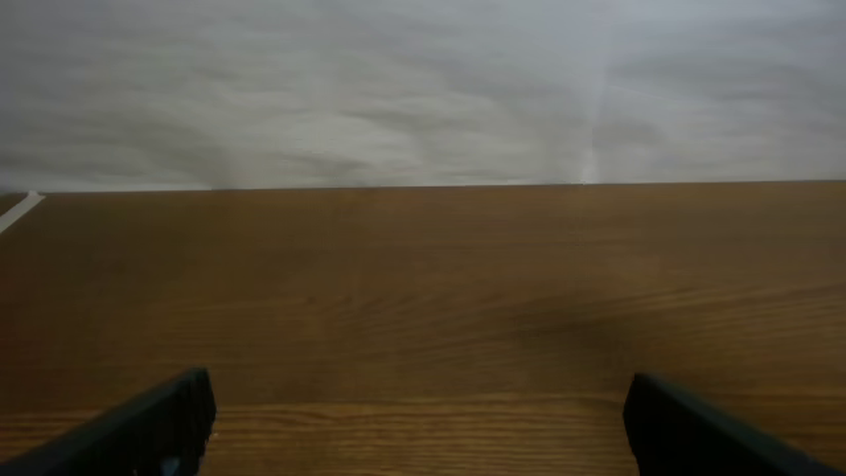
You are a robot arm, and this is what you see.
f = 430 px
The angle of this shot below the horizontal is 30°.
